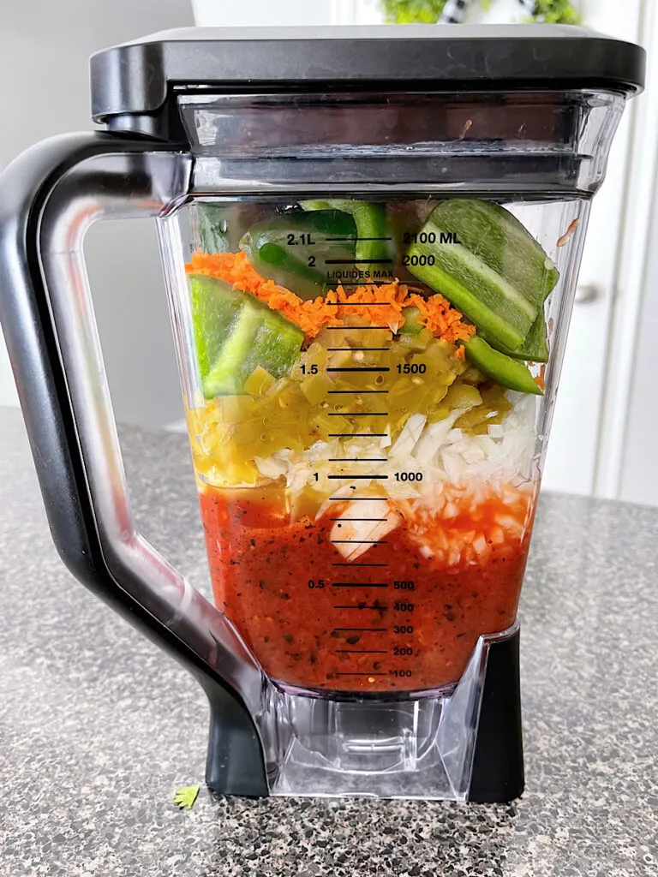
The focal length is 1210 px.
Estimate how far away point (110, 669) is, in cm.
61.1
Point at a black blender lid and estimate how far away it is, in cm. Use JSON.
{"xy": [359, 60], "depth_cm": 41.8}
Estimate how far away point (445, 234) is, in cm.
45.1
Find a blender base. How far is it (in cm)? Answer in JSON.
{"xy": [391, 739], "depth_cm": 52.3}
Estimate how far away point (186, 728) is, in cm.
56.2
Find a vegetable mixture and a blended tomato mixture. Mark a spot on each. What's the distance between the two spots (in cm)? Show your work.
Vegetable mixture: at (368, 434), depth ≈ 47.4 cm
Blended tomato mixture: at (363, 594), depth ≈ 49.5 cm
Offset across the image ≈ 6.6 cm
Depth offset = 49.5 - 47.4 = 2.1 cm
Straight-line distance = √(offset across the image² + depth offset²) = √(6.6² + 2.1²) = 6.9 cm
